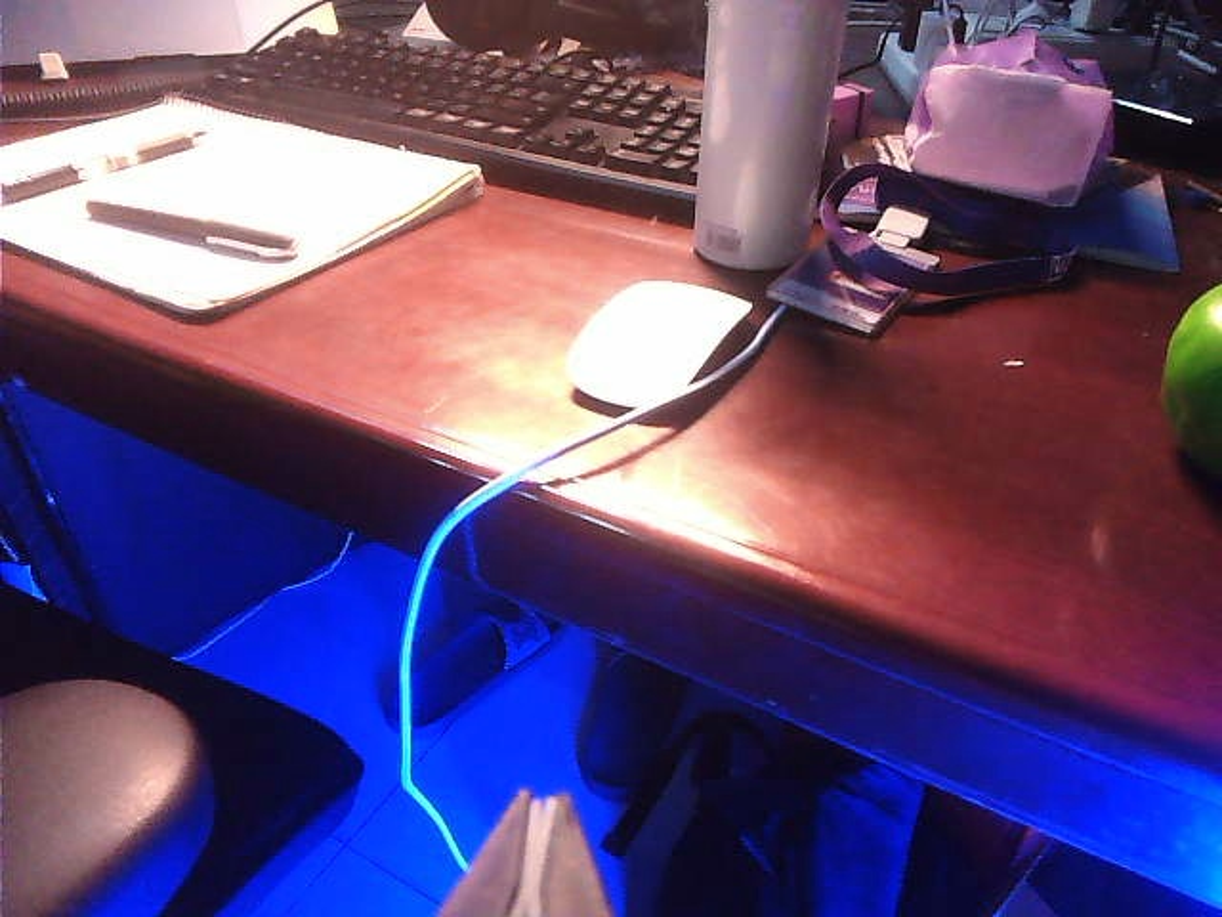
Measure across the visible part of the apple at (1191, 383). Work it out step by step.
Actual span ≈ 5.8 cm
Endpoints: (1191, 304), (1191, 459)
Span in the image = 459 − 304 = 155 px
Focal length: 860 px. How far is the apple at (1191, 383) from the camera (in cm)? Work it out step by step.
Depth = focal length × actual span ÷ span in the image = 860 × 5.8 ÷ 155 = 32.2 cm
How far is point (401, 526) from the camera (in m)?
0.358
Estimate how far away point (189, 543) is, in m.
1.022
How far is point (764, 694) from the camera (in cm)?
30.0
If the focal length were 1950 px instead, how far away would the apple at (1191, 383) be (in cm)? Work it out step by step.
Depth = focal length × actual span ÷ span in the image = 1950 × 5.8 ÷ 155 = 73.0 cm
